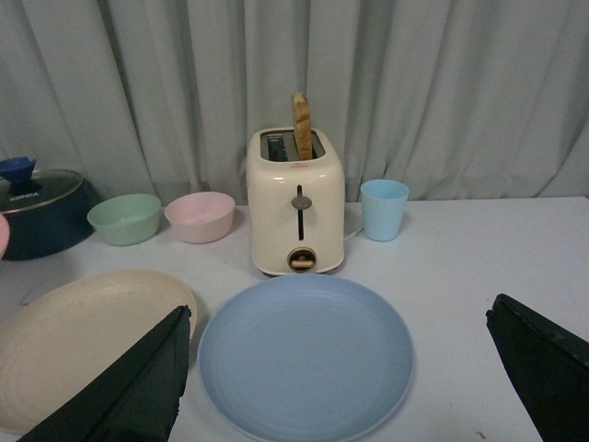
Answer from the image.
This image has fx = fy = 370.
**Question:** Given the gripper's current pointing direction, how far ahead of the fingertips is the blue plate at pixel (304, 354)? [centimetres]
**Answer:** 20 cm.

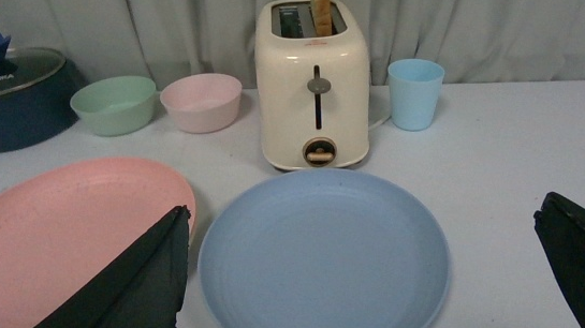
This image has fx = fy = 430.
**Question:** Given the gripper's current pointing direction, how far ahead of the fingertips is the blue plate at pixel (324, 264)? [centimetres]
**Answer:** 20 cm.

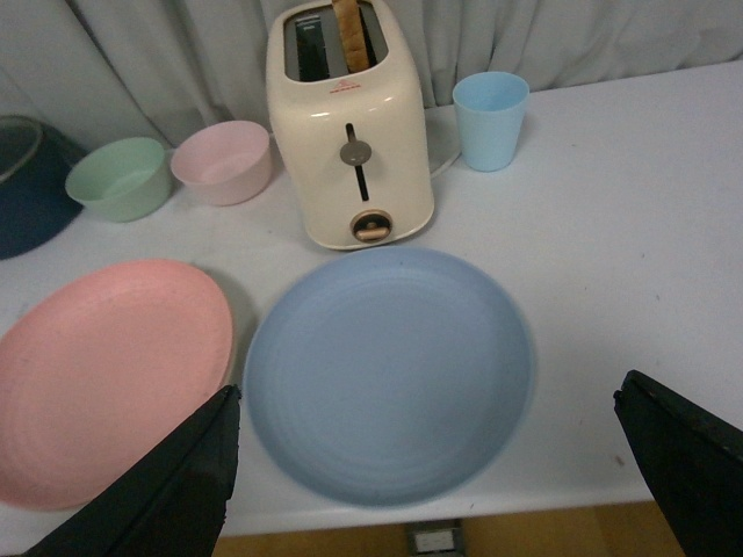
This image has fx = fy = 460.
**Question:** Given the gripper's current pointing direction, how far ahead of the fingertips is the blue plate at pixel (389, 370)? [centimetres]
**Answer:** 22 cm.

